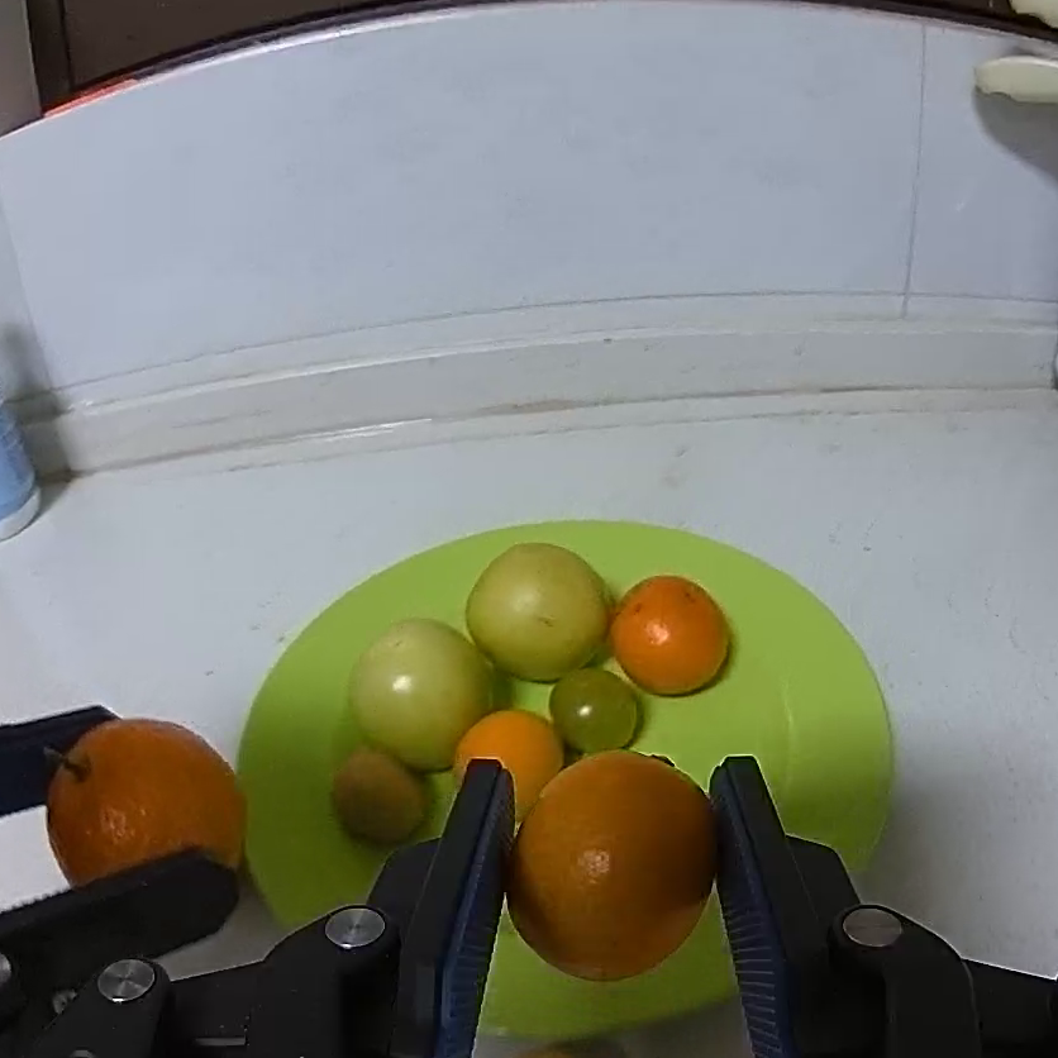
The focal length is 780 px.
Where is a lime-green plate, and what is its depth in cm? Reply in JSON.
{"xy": [800, 713], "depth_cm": 25.4}
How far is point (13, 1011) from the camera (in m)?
0.067
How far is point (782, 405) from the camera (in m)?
0.467
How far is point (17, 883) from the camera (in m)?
0.210
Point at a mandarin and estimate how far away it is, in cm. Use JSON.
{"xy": [668, 632], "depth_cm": 25.7}
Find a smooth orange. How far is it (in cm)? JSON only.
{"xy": [611, 867], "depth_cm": 9.8}
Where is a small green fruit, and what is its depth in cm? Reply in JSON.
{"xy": [595, 709], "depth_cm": 24.4}
